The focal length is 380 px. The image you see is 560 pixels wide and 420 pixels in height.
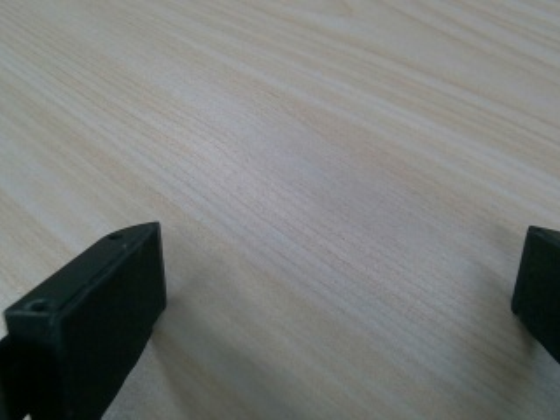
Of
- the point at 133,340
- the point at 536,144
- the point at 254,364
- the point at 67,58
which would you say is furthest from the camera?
the point at 67,58

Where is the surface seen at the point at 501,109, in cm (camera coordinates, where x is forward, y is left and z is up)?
(12.5, -7.6, 3.4)

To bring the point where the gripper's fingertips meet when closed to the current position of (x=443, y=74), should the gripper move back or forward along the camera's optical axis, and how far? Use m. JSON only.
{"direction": "forward", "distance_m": 0.022}

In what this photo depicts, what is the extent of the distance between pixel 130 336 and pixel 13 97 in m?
0.114

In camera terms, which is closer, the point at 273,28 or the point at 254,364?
the point at 254,364

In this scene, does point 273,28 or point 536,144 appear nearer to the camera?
point 536,144

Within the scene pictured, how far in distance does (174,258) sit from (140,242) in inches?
1.36

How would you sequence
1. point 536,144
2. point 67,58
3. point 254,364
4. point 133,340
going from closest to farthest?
point 133,340, point 254,364, point 536,144, point 67,58

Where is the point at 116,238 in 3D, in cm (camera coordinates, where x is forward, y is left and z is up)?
(7.4, 3.1, -0.5)

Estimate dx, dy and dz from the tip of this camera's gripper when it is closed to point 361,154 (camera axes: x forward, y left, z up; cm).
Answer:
(0.8, -1.1, 2.4)

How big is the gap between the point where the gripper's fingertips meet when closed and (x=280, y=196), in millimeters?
18

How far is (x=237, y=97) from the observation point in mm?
133

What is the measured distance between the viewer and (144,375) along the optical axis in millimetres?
93

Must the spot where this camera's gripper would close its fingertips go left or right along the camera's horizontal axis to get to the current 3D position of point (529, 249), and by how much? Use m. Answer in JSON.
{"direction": "right", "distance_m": 0.038}

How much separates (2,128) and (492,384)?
0.165 metres

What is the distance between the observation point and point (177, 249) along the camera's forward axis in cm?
10.8

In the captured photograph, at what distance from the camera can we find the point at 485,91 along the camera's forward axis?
0.129m

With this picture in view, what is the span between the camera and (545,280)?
7.3 cm

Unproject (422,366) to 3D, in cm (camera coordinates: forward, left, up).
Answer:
(9.0, -3.5, -3.8)

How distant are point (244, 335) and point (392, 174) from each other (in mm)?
64

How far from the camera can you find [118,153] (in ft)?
0.407

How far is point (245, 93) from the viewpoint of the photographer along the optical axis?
13.3 cm

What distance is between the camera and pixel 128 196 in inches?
4.59

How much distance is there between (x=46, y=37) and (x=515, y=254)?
0.596 feet

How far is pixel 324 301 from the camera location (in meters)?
0.099

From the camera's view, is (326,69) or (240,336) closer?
(240,336)

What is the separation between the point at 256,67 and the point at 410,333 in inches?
4.06
